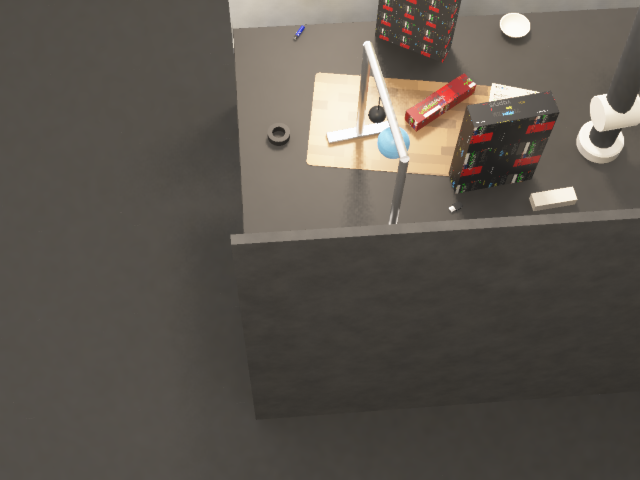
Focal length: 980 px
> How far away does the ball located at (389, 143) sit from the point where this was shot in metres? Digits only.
2.00
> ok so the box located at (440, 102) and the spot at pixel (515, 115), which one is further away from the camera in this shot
box located at (440, 102)
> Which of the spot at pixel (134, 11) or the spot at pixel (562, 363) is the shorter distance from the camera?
spot at pixel (562, 363)
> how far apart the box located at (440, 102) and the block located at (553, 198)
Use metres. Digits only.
0.36
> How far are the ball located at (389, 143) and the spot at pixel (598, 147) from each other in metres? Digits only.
0.64
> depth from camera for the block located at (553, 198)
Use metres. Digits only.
2.30
